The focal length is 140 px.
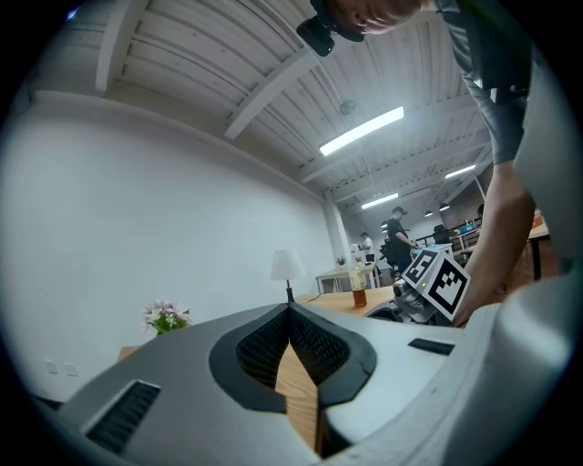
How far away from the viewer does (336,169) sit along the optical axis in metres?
2.919

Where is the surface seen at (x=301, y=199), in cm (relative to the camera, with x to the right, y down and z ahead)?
(21.8, -64.3, 273.2)

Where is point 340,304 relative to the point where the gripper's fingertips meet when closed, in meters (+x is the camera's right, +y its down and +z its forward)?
(0.277, 0.364, 0.595)

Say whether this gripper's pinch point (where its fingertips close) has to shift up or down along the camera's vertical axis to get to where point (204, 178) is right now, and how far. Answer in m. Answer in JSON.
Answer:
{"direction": "up", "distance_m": 0.602}

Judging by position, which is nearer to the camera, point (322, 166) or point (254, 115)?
point (254, 115)

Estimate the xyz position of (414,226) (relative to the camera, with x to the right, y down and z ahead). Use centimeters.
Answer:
(472.1, -20.1, 420.1)

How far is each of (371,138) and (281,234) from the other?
238.3 centimetres

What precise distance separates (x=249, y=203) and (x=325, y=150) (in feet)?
3.883

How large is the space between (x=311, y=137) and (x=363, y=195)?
10.488ft

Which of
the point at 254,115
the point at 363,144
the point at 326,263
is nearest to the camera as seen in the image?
the point at 254,115

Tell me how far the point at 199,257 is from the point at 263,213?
0.983m

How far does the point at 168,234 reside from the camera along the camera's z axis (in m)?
0.903

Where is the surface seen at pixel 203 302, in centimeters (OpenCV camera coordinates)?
(-73.6, 60.7, 97.9)

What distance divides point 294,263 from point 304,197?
7.695 feet

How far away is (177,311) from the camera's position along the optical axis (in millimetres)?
330

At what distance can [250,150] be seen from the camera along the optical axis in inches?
67.78

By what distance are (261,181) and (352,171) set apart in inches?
92.95

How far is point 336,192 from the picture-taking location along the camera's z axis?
147.48 inches

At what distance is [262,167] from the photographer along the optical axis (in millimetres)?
1984

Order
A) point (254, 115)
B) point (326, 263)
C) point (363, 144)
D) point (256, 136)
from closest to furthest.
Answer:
point (254, 115)
point (256, 136)
point (363, 144)
point (326, 263)

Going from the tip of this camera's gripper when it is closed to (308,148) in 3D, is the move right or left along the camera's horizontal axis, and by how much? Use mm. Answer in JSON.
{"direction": "right", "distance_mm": 312}

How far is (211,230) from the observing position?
3.980ft

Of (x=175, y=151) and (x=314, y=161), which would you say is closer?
(x=175, y=151)

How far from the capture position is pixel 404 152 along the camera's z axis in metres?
2.336

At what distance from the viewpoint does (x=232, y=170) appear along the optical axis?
156.2cm

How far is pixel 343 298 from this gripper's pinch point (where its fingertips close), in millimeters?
856
